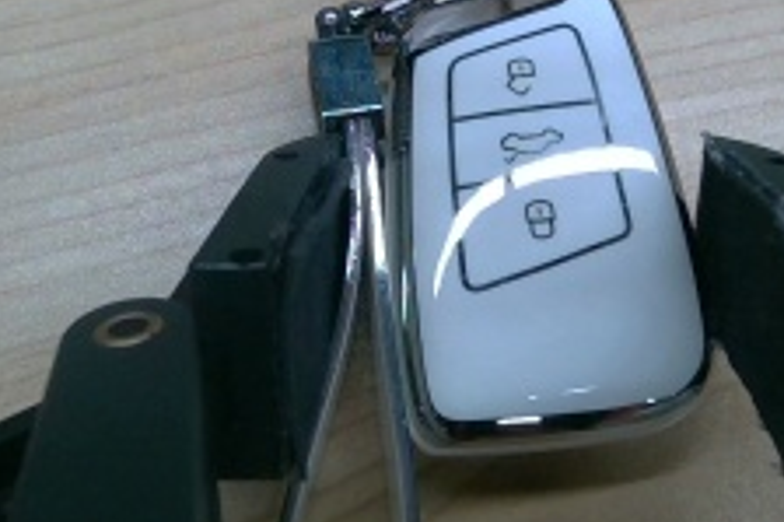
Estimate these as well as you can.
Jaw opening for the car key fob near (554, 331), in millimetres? It's about 33 millimetres across.
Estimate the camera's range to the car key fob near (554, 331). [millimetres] It's roughly 82 millimetres from the lens.
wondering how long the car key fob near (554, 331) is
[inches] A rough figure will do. I make the car key fob near (554, 331) about 2 inches.
